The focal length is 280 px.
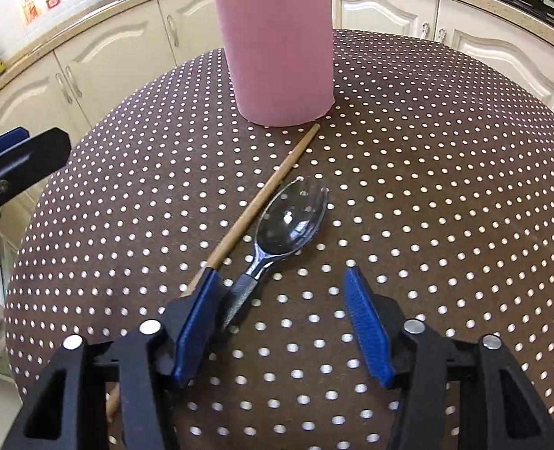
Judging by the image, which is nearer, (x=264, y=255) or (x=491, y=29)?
(x=264, y=255)

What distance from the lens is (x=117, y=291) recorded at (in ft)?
0.424

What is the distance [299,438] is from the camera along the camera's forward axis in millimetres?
87

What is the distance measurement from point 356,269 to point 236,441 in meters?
0.090

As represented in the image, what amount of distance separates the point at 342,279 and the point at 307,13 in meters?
0.143

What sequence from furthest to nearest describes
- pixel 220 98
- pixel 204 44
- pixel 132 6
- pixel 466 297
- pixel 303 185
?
pixel 204 44
pixel 132 6
pixel 220 98
pixel 303 185
pixel 466 297

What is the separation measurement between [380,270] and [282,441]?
8.9 cm

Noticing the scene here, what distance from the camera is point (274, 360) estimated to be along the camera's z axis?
0.354 ft

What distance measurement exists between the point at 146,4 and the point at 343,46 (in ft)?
2.860

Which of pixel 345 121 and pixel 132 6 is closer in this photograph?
pixel 345 121

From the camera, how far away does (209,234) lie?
0.144 metres

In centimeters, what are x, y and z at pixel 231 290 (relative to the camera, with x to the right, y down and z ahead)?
(-2.1, 3.0, 12.5)

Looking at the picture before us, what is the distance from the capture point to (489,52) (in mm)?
365

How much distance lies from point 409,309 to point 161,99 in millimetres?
262

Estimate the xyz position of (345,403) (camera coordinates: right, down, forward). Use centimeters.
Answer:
(2.7, 7.3, 9.4)

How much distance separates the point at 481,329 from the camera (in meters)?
0.099

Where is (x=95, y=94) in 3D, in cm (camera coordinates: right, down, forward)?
(-68.4, -47.6, 79.7)

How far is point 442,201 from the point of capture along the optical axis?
0.455 ft

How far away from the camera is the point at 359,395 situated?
95mm

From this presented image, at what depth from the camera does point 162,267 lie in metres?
0.136

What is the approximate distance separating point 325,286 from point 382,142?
105 millimetres

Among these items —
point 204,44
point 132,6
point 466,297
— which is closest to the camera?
point 466,297

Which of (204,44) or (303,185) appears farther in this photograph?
(204,44)
